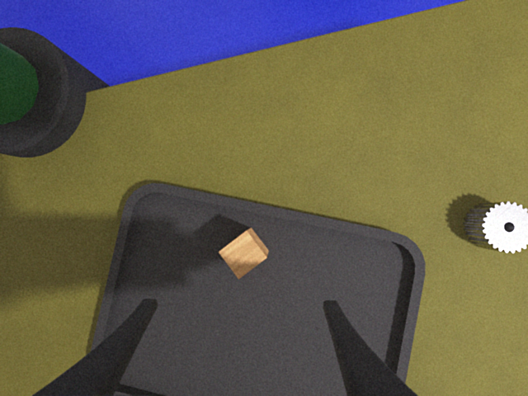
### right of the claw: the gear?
Yes

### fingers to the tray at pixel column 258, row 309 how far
6.9 cm

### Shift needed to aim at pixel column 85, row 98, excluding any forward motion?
Left 12.3 cm and up 9.1 cm

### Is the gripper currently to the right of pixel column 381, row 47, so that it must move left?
No

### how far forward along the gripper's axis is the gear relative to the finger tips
5.2 cm

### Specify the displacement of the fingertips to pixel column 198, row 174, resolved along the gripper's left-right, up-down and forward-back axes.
Left 3.7 cm, up 3.9 cm and forward 9.0 cm

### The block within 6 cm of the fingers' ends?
Yes

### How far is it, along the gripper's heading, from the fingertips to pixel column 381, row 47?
11.8 cm

